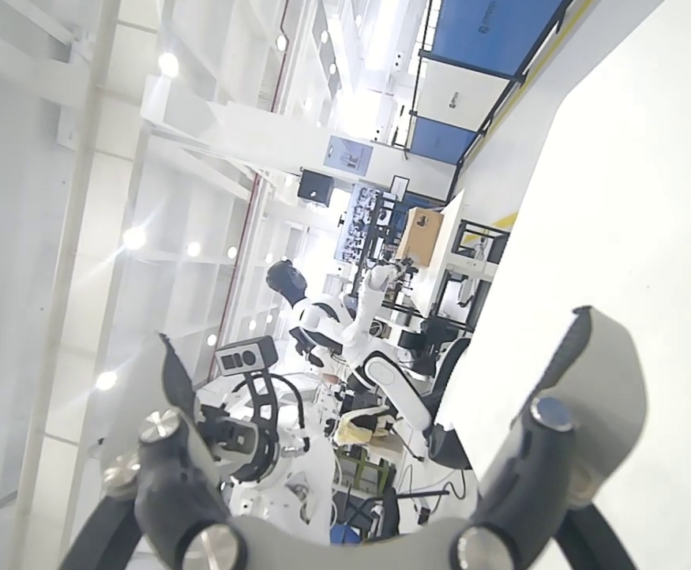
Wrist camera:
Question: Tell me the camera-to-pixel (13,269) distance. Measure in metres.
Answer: 3.41

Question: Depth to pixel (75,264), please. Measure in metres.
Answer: 3.59

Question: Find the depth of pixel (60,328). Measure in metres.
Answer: 3.61

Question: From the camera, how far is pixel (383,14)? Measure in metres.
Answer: 5.30

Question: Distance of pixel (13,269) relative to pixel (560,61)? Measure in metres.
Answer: 4.81

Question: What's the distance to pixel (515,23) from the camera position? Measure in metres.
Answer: 2.94

